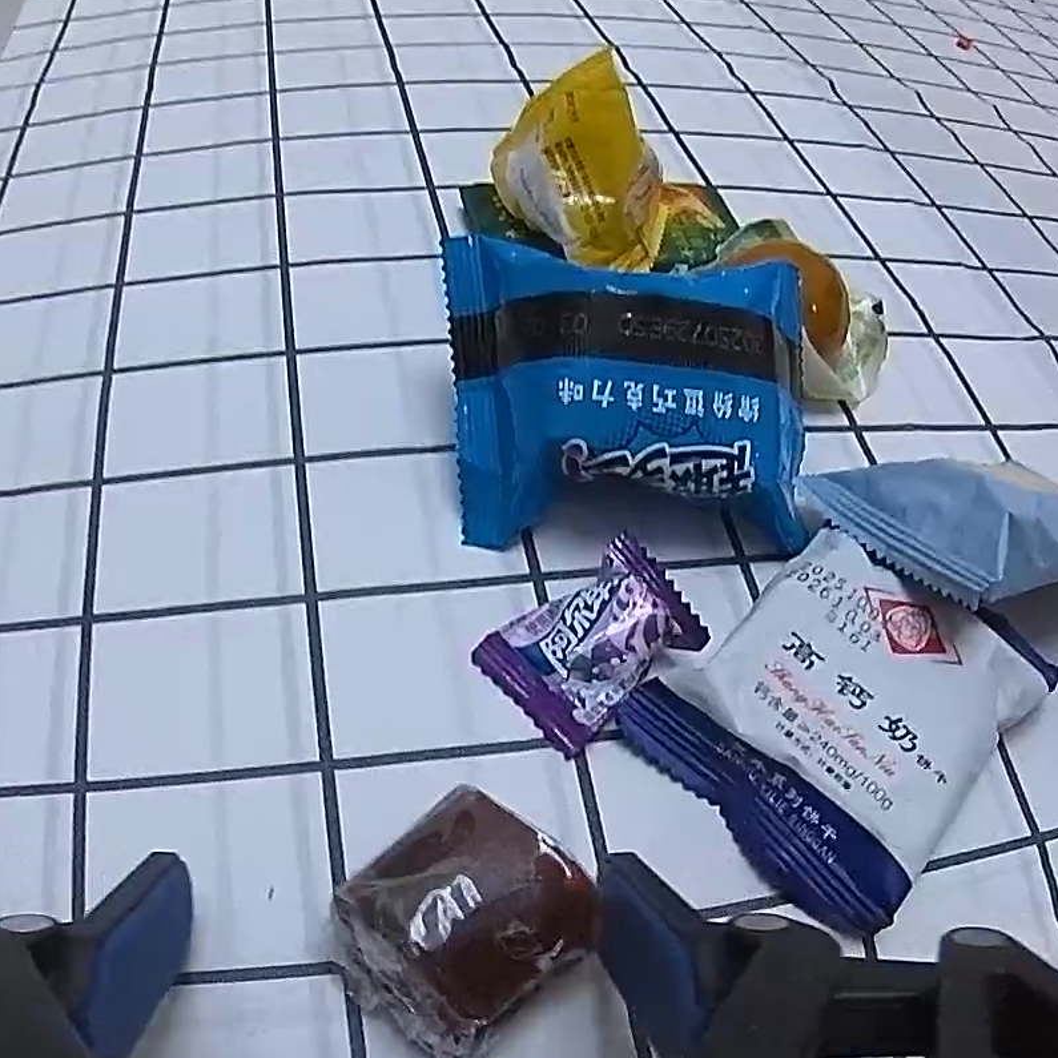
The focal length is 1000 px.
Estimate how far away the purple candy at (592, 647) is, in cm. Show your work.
True size ≈ 3.9 cm
Opposite edges: (520, 708), (671, 581)
Size in pixels = √((671 − 520)² + (708 − 581)²) = 197 px
Distance = focal length × true size ÷ size in pixels = 1000 × 3.9 ÷ 197 = 19.8 cm
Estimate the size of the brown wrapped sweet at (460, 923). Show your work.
True size ≈ 3.3 cm
Opposite edges: (387, 845), (531, 998)
Size in pixels = √((531 − 387)² + (998 − 845)²) = 210 px
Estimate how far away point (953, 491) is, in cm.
17.6
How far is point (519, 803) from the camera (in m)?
0.179
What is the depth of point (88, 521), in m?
0.215
